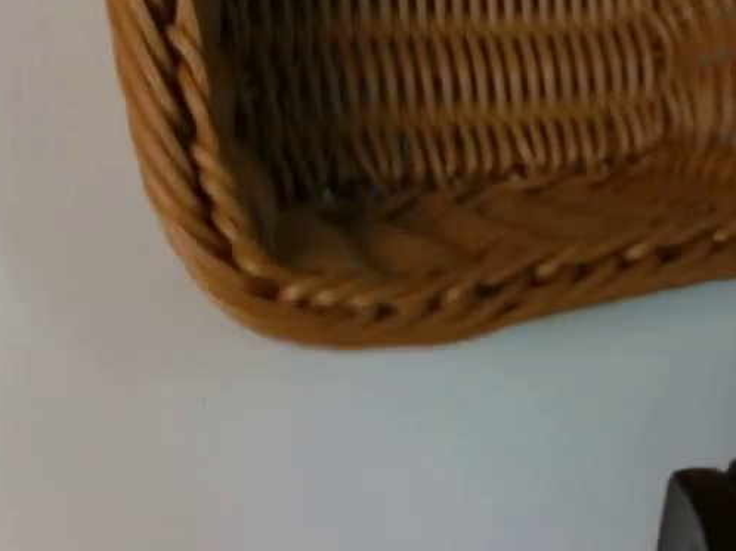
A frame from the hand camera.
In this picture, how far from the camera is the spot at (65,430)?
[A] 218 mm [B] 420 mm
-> A
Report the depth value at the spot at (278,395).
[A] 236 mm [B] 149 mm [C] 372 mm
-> A
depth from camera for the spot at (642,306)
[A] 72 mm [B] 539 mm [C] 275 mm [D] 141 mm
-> C
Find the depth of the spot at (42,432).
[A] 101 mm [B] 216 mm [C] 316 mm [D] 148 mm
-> B
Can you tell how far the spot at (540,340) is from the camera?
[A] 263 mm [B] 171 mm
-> A
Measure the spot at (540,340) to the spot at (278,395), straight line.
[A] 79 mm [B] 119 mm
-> A
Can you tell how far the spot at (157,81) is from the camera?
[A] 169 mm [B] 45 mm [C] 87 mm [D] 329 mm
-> A
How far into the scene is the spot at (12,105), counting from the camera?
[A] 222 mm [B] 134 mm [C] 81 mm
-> A
